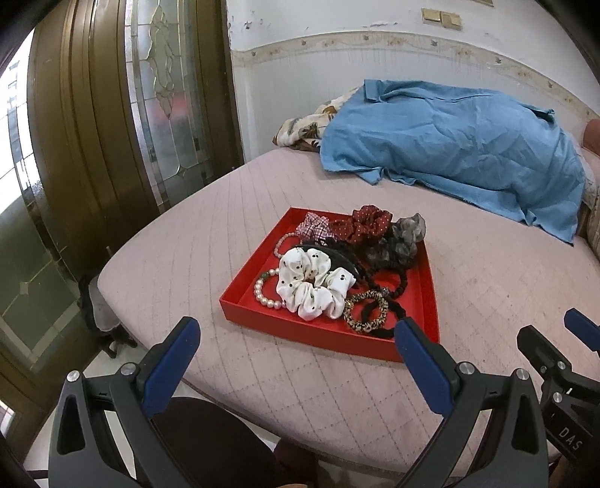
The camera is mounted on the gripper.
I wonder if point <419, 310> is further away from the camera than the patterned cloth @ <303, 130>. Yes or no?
No.
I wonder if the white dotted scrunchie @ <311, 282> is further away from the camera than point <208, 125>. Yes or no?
No.
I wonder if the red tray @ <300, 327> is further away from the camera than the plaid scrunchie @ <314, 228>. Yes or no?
No.
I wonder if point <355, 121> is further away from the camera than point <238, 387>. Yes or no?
Yes.
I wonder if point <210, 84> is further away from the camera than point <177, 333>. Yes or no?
Yes.
